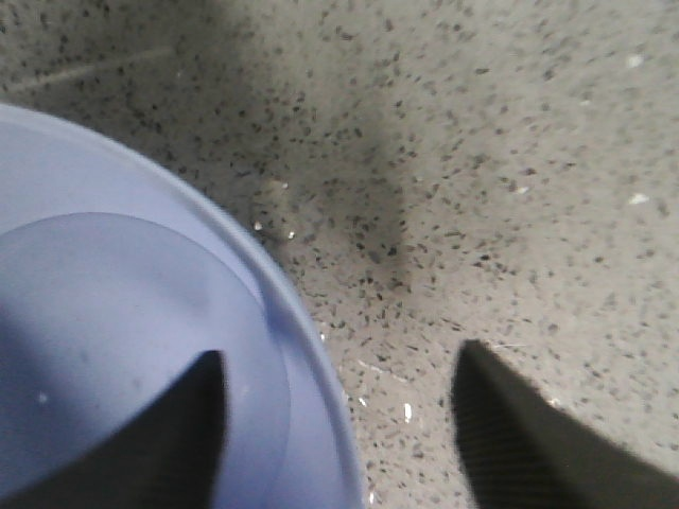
whats closer to the camera the speckled counter @ (509, 159) or pixel (205, 398)
Reply in plain English.
Answer: Comparing the speckled counter @ (509, 159) and pixel (205, 398), the smaller distance from the camera belongs to pixel (205, 398).
whats closer to the camera pixel (23, 135) or pixel (127, 351)
Reply in plain English.
Answer: Comparing pixel (23, 135) and pixel (127, 351), the smaller distance from the camera belongs to pixel (23, 135).
The light blue bowl @ (118, 339) to the speckled counter @ (509, 159), how far? Reply in plain English.
Answer: The real-world distance between the light blue bowl @ (118, 339) and the speckled counter @ (509, 159) is approximately 12.9 cm.
the light blue bowl @ (118, 339) further than 20 cm from cam
Reply YES or NO.
Answer: NO
I'm checking: pixel (408, 357) further than 10 cm from the camera? Reply YES or NO.
Answer: YES
